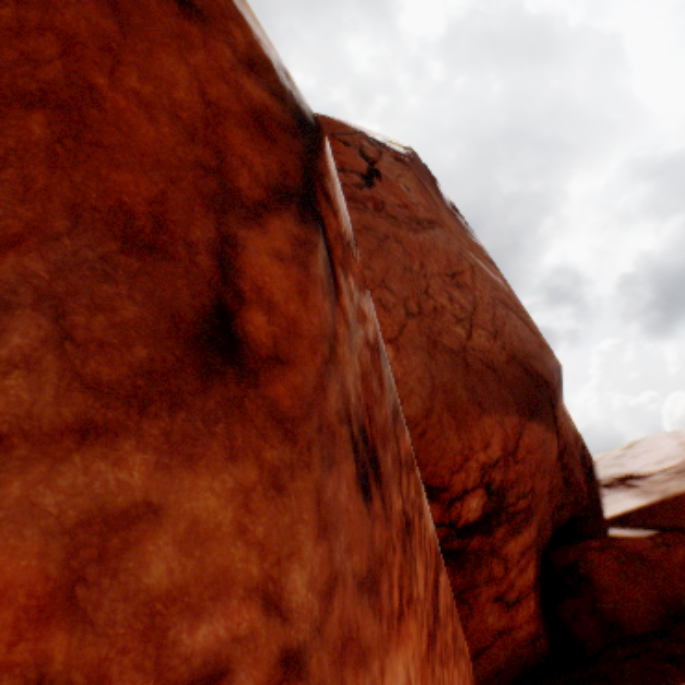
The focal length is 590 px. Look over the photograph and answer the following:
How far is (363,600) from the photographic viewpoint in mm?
2305

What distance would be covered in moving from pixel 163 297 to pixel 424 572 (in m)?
2.52

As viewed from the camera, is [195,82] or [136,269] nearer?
[136,269]

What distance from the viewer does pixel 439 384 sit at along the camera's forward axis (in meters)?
9.76

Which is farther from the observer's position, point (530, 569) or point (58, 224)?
point (530, 569)

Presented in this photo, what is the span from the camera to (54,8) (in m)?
1.60

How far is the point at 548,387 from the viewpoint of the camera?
12033mm

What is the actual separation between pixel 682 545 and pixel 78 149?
1281 cm

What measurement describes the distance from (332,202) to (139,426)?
1488mm

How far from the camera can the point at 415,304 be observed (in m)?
10.3

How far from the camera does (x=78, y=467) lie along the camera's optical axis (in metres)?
1.33

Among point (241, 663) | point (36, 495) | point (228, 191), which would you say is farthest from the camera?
point (228, 191)

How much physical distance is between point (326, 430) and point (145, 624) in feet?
3.00

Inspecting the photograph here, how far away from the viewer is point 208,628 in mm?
1483

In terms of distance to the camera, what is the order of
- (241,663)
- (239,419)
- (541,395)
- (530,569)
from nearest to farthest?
(241,663) → (239,419) → (530,569) → (541,395)

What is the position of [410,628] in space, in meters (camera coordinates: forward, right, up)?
(2.95, 0.34, -1.36)

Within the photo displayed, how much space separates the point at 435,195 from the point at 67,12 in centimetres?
1335

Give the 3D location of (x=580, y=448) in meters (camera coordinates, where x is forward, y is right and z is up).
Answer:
(15.06, 6.22, -2.73)

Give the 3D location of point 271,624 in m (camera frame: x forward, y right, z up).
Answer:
(1.64, -0.17, -0.73)

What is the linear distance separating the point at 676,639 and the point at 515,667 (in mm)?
2722

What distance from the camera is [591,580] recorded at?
11.0m

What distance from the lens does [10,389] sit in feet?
4.14
